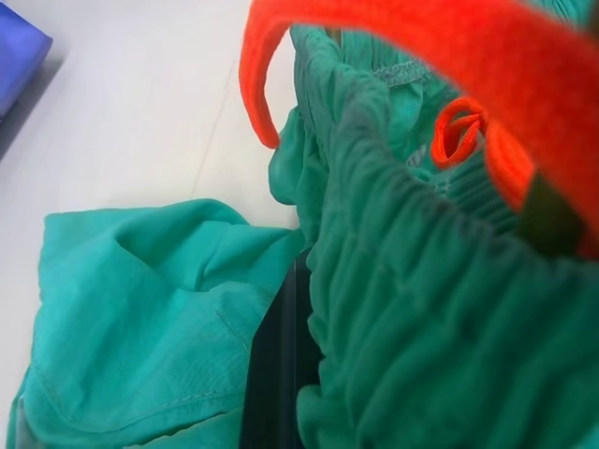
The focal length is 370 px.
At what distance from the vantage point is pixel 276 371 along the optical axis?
0.209 ft

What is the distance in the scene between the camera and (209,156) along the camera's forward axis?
0.25 meters

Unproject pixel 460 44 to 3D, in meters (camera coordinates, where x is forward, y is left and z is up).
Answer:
(0.048, -0.021, 0.024)

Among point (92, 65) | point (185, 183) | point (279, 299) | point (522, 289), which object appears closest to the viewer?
point (522, 289)

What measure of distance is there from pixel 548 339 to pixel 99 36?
451 millimetres

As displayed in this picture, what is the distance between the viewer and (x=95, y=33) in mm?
378

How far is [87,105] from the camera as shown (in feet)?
1.07

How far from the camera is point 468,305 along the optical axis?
0.162ft

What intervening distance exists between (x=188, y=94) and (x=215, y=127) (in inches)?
1.93

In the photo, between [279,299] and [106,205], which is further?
[106,205]

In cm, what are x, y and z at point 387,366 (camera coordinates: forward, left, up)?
(5.4, -1.3, -2.1)

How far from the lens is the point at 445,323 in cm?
5.1

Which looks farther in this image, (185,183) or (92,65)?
(92,65)

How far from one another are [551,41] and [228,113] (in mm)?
243

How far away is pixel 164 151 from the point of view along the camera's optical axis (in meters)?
0.27

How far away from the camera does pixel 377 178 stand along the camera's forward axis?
0.06 meters

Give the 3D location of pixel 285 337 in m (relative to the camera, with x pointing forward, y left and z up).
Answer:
(0.066, 0.002, -0.020)

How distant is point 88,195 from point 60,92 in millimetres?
147

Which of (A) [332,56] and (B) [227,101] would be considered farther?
(B) [227,101]

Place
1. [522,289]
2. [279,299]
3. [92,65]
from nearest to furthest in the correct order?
[522,289]
[279,299]
[92,65]

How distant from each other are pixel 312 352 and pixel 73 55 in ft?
1.41

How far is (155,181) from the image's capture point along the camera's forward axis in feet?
0.85
